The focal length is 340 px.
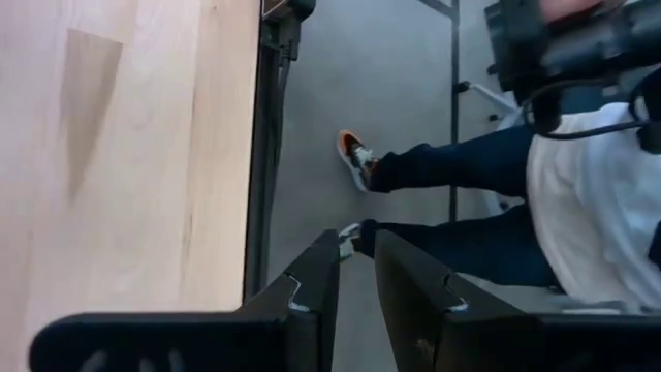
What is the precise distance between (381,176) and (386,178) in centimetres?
2.9

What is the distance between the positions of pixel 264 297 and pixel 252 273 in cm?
23.9

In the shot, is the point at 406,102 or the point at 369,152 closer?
the point at 369,152

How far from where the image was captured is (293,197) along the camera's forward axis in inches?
48.29

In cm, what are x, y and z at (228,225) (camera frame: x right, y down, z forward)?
(-8.7, 3.1, 28.0)

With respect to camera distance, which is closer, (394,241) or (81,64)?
(394,241)

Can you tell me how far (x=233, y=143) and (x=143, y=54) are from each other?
92 mm

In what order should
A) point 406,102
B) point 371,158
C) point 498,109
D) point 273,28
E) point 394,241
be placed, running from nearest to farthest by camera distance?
point 394,241 < point 273,28 < point 371,158 < point 406,102 < point 498,109

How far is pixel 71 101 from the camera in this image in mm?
220

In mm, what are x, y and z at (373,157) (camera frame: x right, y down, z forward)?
(164, -126, 1351)

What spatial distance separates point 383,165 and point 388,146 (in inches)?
12.54

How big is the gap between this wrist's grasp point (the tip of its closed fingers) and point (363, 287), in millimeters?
1305

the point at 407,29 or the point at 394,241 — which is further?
the point at 407,29

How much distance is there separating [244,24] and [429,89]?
1578 millimetres

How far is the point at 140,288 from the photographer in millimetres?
241

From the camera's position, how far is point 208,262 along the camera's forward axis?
0.269 metres

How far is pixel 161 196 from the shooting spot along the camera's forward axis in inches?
9.85

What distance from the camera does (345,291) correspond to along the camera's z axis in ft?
4.262

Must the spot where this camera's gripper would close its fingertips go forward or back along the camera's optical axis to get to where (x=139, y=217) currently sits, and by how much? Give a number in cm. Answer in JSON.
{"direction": "forward", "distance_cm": 13.2}

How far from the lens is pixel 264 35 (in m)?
0.302

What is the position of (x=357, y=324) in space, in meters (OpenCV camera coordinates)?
(0.101, 0.546, 1.339)

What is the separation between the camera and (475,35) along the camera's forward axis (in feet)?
6.562

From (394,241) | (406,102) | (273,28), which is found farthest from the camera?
(406,102)

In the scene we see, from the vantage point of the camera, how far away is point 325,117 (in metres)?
1.328

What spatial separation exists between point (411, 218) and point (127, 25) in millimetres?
1472

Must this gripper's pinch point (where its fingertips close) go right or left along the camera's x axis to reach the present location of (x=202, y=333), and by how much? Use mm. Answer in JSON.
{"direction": "left", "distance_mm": 23}

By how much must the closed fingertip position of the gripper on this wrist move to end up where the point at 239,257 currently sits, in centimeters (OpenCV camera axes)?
(-9.0, 3.9, 17.4)
